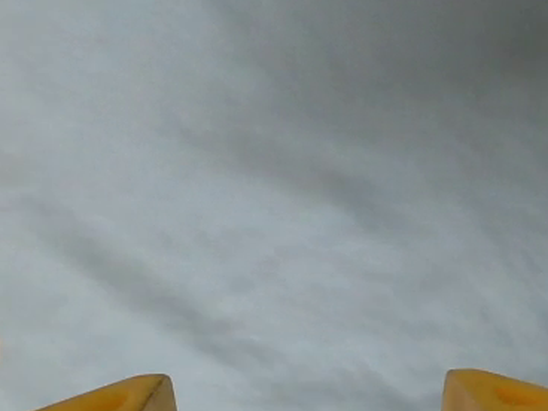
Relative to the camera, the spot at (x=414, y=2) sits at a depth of 143 millimeters.
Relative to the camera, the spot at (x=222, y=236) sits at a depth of 184 millimeters.
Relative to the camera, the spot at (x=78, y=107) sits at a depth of 200 millimeters.
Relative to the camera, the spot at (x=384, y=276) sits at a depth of 162 millimeters.
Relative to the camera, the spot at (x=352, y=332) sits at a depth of 170 millimeters.
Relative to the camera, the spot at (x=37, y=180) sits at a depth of 215 millimeters.
